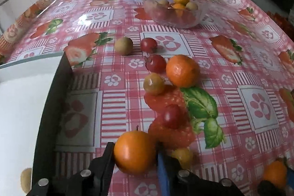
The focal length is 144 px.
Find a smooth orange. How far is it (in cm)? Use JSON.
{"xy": [135, 152], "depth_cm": 9.7}
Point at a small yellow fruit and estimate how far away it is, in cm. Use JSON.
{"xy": [182, 155], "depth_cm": 11.0}
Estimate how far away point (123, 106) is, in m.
0.151
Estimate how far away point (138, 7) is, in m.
0.282
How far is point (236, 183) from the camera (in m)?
0.107
